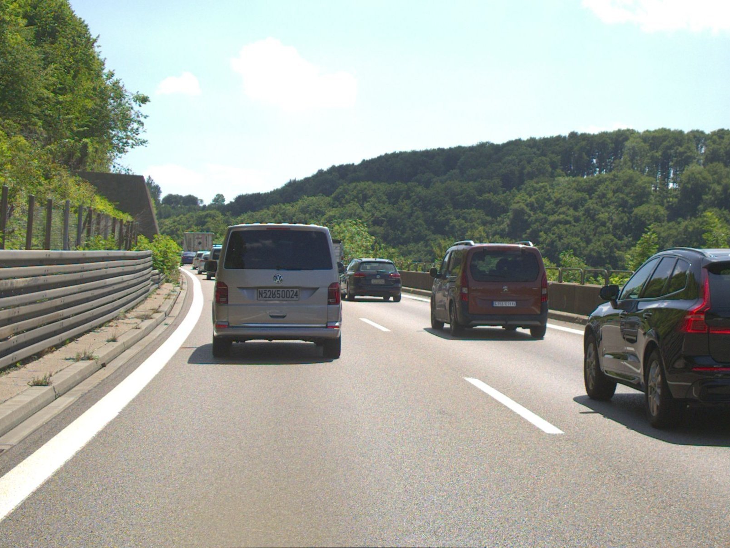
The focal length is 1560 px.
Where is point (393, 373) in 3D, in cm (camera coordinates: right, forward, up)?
(37, 2017, -127)

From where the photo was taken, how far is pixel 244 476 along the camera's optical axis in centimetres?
1068

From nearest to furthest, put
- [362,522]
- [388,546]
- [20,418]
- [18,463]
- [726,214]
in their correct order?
1. [388,546]
2. [362,522]
3. [18,463]
4. [20,418]
5. [726,214]

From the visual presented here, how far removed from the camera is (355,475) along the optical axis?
35.6ft

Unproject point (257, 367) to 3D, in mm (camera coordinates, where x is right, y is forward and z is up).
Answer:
(-1421, 20604, -1225)

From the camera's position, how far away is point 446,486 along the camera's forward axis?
408 inches

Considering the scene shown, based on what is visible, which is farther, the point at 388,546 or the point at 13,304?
the point at 13,304

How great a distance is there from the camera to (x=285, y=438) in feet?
42.3

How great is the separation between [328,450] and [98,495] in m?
2.87

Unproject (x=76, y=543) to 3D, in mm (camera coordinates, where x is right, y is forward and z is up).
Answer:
(-1530, 8272, -1419)

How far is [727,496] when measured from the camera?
33.6 ft

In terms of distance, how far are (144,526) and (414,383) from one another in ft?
32.8

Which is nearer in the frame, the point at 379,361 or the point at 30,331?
the point at 30,331

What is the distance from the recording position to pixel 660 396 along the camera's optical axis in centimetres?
1430

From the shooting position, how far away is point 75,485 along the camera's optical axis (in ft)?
33.5

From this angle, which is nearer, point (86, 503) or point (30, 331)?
point (86, 503)

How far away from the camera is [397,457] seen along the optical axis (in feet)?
38.7

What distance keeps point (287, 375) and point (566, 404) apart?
4634 mm

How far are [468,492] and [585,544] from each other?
5.94ft

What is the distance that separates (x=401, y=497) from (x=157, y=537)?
207 centimetres

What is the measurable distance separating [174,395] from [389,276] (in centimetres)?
3496

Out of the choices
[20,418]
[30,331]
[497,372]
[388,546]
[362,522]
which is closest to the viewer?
[388,546]

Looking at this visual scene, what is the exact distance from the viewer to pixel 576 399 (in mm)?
16912
